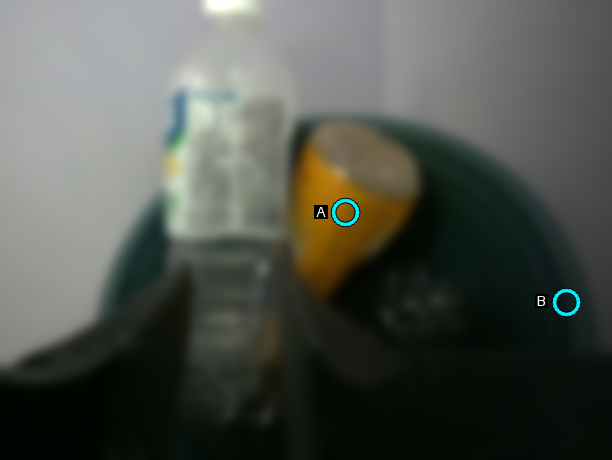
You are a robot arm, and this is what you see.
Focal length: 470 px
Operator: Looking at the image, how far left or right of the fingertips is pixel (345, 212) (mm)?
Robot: Right 52 mm
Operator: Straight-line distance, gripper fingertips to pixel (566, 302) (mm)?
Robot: Approx. 153 mm
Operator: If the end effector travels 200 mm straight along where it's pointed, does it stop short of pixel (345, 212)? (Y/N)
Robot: N
